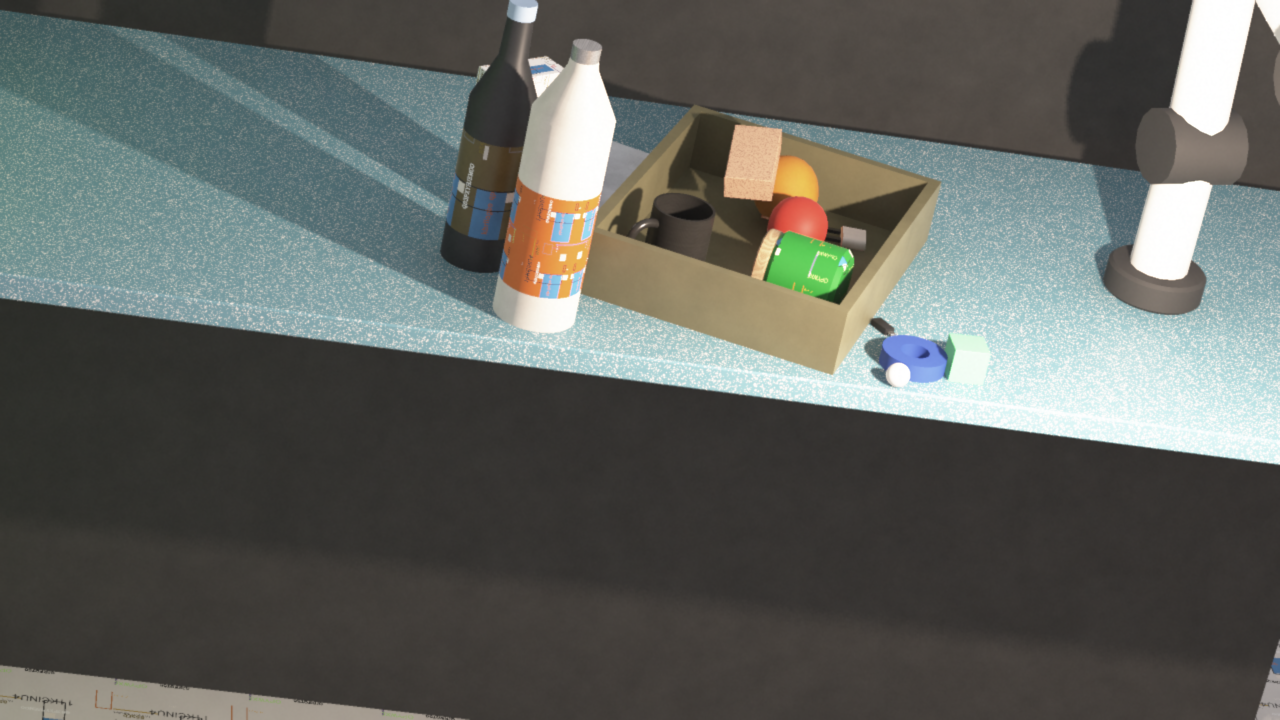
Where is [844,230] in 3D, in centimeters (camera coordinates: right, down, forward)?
(23.1, -14.6, 457.2)

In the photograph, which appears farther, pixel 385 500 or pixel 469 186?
pixel 385 500

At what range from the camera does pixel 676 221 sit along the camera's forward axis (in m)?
4.349

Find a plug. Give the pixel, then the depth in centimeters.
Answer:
[883,326], 439.2 centimeters

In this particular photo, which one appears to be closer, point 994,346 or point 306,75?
point 994,346

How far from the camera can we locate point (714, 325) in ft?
14.121

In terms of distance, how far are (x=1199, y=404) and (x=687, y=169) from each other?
2.210ft

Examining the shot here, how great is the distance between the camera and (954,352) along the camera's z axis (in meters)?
4.310

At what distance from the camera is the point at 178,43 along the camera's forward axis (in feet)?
15.477

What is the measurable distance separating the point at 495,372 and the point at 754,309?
84.1 centimetres

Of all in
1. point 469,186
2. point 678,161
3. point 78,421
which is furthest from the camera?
point 78,421

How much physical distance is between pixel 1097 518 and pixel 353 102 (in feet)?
3.918

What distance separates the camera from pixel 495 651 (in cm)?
525.8

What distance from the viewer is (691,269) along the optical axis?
14.065 feet

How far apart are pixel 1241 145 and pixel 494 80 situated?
33.99 inches

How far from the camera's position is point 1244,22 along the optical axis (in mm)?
4457

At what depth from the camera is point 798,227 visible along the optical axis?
4467 mm

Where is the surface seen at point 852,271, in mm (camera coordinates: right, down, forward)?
(230, -96, 4393)
